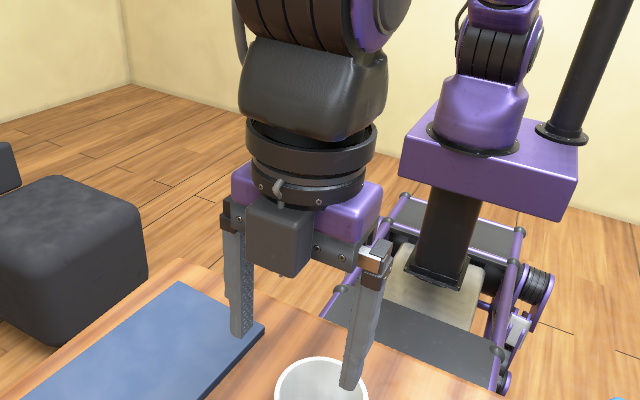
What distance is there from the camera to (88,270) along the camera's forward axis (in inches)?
52.07

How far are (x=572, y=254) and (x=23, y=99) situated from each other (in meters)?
3.135

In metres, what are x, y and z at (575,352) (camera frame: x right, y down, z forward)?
(0.870, 0.519, 1.534)

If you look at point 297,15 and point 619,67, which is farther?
point 619,67

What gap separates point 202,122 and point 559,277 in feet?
7.236

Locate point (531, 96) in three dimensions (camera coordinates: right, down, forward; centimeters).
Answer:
(105.0, -51.4, 223.9)

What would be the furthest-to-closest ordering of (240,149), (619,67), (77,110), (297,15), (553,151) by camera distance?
1. (77,110)
2. (240,149)
3. (619,67)
4. (553,151)
5. (297,15)

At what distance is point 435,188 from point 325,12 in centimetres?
71.9

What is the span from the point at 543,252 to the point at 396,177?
0.835 metres

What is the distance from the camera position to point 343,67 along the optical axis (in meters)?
0.196

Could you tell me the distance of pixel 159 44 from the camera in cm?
314.5

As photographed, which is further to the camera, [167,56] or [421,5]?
[167,56]

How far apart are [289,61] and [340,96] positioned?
31mm

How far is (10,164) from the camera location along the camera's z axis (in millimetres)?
1398

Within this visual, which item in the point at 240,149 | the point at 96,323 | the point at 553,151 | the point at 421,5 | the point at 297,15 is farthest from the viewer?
the point at 240,149

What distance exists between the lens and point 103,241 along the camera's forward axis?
1344 millimetres

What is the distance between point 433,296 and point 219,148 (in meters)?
1.931

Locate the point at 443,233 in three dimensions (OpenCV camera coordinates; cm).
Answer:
(24.3, 6.6, 88.6)

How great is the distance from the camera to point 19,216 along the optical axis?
4.351 ft

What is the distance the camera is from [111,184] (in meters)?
2.192

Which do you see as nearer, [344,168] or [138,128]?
[344,168]

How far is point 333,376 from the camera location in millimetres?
421

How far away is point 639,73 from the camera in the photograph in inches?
78.86
